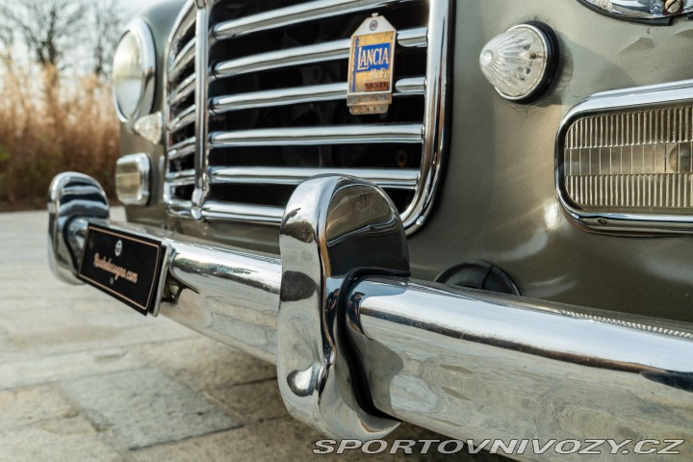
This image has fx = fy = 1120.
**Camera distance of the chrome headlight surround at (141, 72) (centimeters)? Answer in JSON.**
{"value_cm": 223.0}

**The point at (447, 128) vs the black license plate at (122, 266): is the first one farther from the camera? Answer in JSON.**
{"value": false}

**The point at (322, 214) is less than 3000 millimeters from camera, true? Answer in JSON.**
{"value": true}

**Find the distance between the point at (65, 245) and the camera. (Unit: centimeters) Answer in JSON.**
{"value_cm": 217.3}

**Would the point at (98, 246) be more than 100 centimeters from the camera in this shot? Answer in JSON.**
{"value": true}

